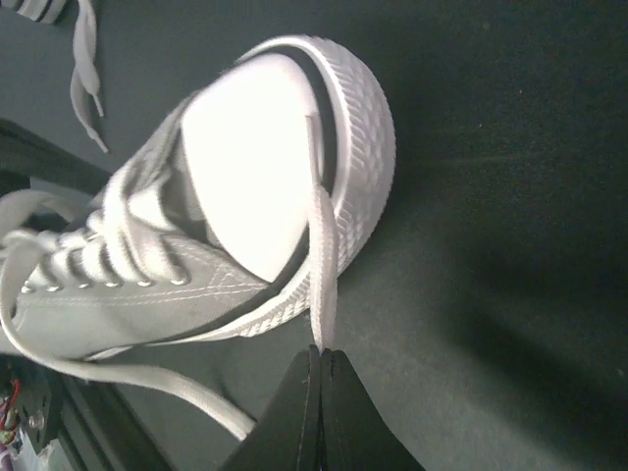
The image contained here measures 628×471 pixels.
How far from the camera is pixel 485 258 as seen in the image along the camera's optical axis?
4.33 inches

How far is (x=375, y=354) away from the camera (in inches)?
5.20

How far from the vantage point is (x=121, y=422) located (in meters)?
0.25

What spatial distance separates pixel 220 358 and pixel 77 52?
9.47 inches

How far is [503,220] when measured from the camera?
10.7 cm

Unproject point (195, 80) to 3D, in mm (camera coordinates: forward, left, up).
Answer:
(198, 59, 81)

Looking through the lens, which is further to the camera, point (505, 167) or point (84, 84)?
point (84, 84)

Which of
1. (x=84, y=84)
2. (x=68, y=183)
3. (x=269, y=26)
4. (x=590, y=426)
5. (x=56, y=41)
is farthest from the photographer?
(x=56, y=41)

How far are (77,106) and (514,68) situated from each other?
0.29 m

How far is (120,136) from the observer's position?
25.0 cm

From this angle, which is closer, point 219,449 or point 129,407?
point 219,449

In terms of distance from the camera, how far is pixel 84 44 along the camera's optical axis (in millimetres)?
268

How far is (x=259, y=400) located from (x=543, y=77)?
162 millimetres

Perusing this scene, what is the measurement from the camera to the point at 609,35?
0.304ft

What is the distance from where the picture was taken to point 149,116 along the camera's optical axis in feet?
0.74

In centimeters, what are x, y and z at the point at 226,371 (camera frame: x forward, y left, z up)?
(18.8, 4.1, -6.6)

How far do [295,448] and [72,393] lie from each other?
12.12 inches

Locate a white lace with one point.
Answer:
(322, 265)
